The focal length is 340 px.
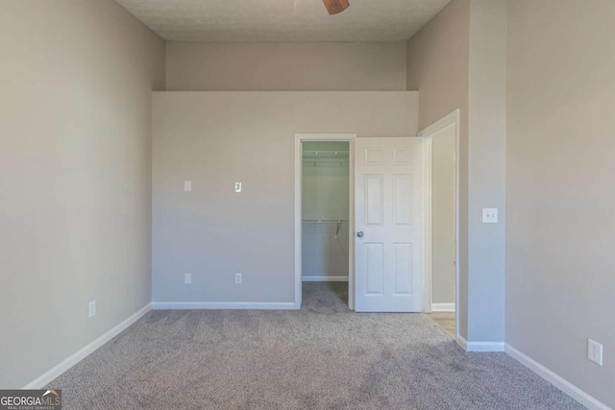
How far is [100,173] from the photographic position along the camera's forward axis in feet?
9.59

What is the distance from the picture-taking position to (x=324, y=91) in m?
3.94

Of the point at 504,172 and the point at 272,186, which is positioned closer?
the point at 504,172

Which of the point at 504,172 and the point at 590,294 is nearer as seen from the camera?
the point at 590,294

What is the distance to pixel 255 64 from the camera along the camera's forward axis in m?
4.25

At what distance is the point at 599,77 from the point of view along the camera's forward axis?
2006 mm

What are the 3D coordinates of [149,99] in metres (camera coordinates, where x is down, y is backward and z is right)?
(-1.20, -3.82, -1.79)

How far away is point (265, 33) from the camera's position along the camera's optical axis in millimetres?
3930

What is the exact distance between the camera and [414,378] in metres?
2.41

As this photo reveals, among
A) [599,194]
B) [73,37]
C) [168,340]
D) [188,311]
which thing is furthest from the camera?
[188,311]

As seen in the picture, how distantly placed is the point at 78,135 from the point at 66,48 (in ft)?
2.10

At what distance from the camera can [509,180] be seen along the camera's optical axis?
2783 mm

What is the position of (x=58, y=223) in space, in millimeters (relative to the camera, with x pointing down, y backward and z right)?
(132, -2443, -1808)

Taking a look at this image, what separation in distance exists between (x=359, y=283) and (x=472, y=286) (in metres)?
1.29

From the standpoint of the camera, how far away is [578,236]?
216 cm

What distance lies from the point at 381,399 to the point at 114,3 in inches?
158

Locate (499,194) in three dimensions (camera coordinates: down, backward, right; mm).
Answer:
(-89, -2842, 1616)

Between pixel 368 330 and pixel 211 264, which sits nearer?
pixel 368 330

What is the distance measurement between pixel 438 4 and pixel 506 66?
99cm

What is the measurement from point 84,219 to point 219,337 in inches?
60.7

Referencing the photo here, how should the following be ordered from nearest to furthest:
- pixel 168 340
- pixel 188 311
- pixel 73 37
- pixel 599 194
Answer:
pixel 599 194, pixel 73 37, pixel 168 340, pixel 188 311

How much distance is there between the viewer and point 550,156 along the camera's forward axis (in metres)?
2.38

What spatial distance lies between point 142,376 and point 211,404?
2.23 feet
